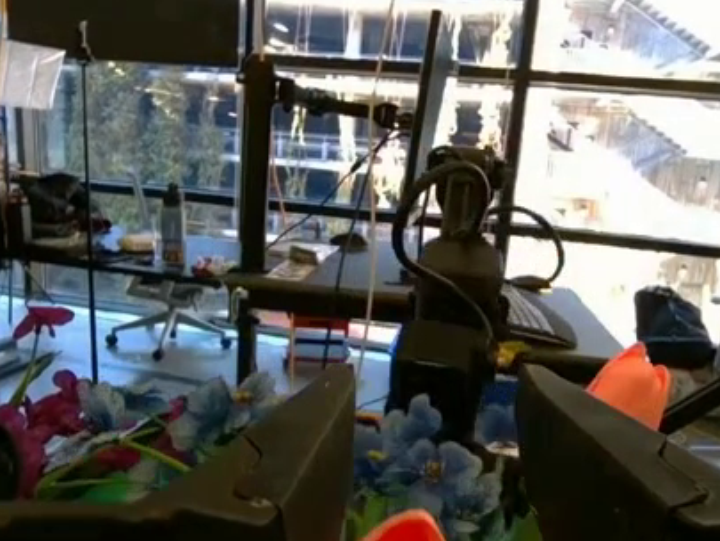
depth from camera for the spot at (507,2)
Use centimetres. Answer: roughly 323 centimeters
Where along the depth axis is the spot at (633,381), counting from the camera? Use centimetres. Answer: roughly 22 centimeters
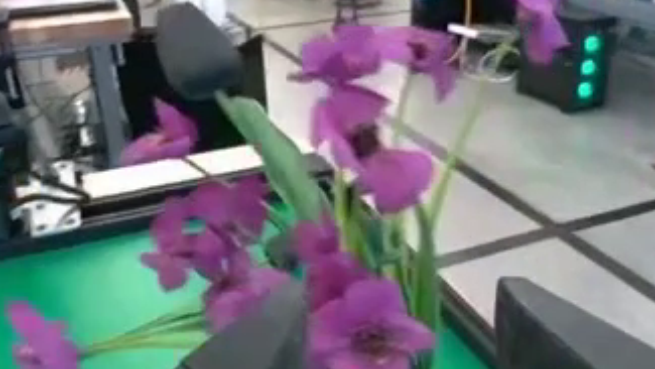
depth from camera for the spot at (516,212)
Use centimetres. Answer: roughly 244 centimeters
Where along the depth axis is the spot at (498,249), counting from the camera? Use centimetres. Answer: roughly 223 centimeters
